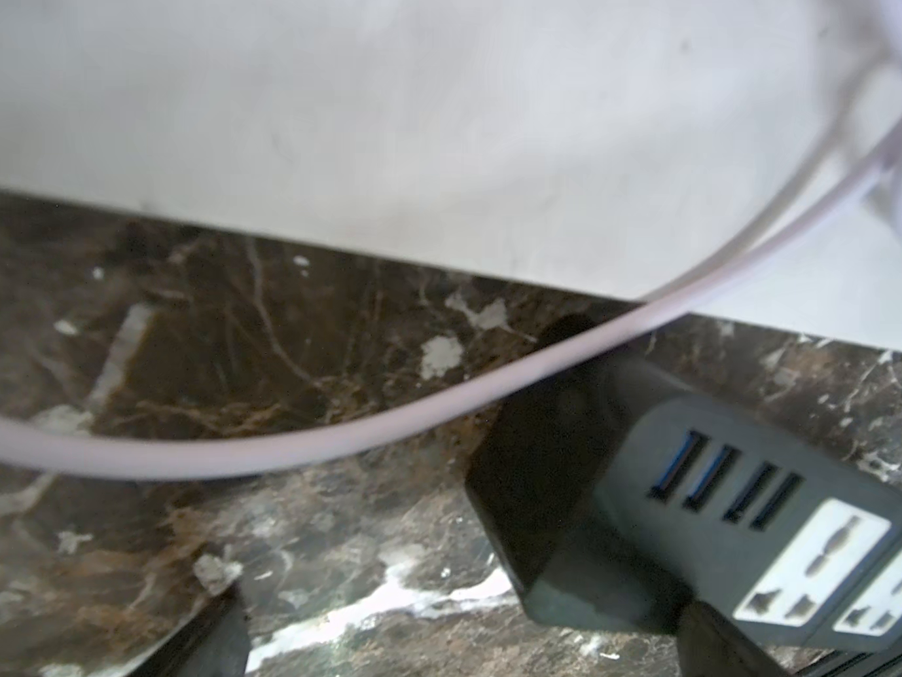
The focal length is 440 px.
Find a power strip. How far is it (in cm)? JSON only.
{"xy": [646, 499], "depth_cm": 7.4}
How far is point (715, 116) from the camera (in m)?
0.068
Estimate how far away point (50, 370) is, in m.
0.068
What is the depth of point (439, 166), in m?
0.060
